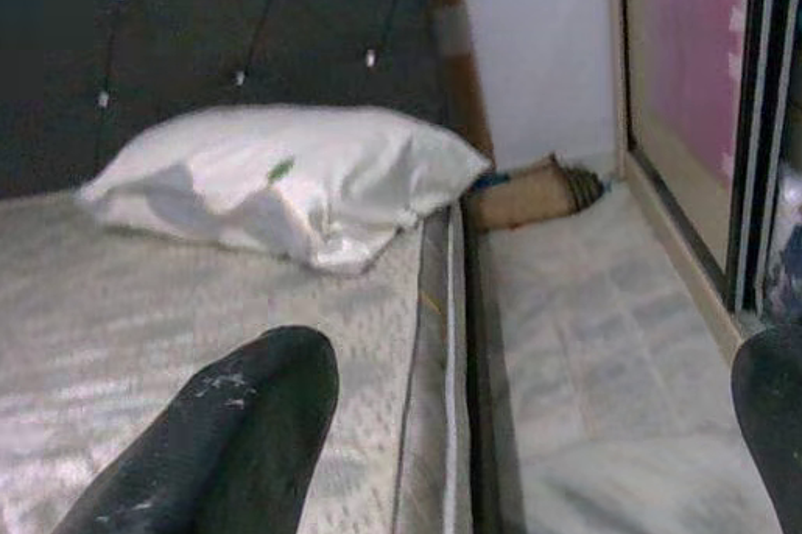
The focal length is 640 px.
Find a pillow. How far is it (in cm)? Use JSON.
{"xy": [310, 184], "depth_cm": 84.8}
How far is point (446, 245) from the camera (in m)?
0.975
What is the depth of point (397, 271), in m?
0.852
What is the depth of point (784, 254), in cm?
100.0
